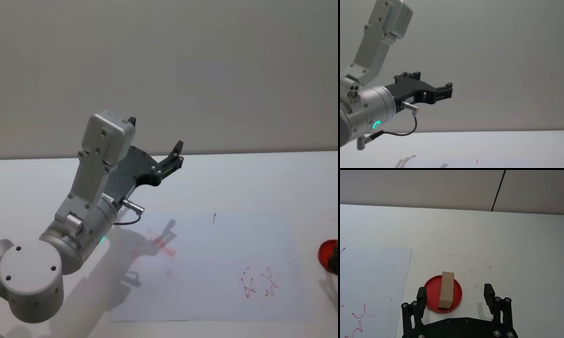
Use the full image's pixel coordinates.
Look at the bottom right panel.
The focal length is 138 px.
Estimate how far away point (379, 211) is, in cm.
35.6
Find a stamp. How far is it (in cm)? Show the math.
Location: (445, 290)
Opposite edges: (445, 308), (448, 272)
Span in the image = √((448 − 445)² + (308 − 272)²) = 36 px
True span ≈ 5.3 cm
Distance = focal length × true span / span in the image = 138 × 5.3 / 36 = 20.3 cm
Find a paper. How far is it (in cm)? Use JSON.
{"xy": [372, 275], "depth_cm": 23.9}
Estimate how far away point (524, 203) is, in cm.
47.3
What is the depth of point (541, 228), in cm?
40.1
